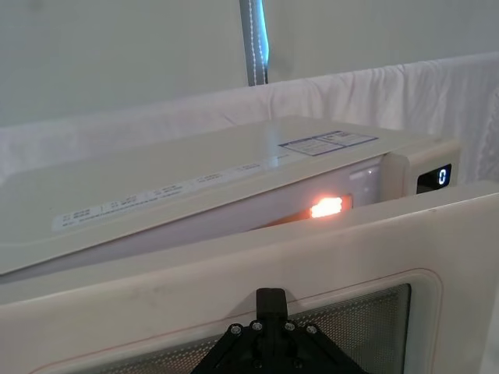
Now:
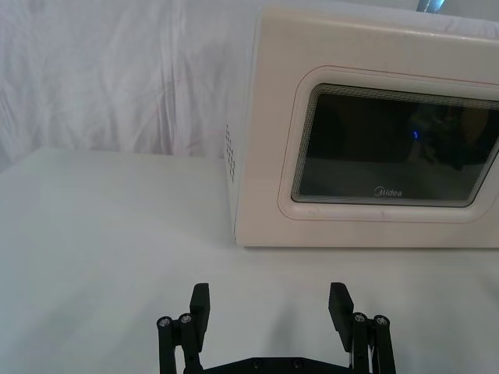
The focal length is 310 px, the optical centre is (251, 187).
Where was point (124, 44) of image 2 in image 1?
out of view
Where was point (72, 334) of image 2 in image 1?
out of view
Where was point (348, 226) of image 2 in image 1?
out of view
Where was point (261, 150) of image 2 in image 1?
out of view
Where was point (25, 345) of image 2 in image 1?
out of view
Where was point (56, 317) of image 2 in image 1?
out of view
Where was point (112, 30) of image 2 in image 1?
out of view
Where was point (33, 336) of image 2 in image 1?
out of view
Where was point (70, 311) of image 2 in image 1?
out of view
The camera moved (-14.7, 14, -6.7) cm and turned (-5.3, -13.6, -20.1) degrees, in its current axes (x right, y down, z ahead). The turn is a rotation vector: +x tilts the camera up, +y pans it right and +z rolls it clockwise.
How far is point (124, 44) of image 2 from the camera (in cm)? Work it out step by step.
Same point in image 1: out of view, so can't triangulate
Depth ≈ 56.8 cm
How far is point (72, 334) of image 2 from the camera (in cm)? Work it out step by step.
Same point in image 1: out of view, so can't triangulate
Depth ≈ 24.8 cm
